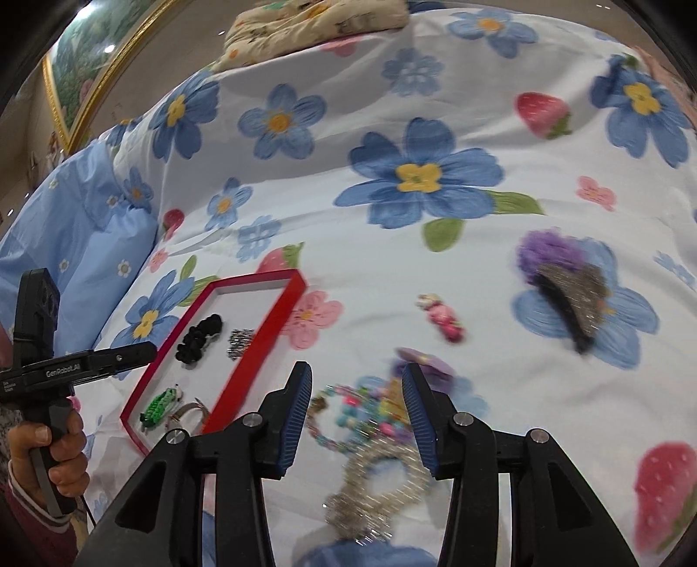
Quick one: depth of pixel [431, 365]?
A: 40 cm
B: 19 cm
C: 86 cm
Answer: B
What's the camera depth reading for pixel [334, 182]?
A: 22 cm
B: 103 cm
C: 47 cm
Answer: C
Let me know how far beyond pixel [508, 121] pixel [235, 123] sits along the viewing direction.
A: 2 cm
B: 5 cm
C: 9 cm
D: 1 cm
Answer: C
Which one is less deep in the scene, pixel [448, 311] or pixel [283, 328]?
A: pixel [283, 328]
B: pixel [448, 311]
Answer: B
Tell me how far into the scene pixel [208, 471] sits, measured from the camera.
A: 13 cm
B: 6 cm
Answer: B
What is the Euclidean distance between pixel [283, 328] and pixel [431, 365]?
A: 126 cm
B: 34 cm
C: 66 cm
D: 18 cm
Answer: D
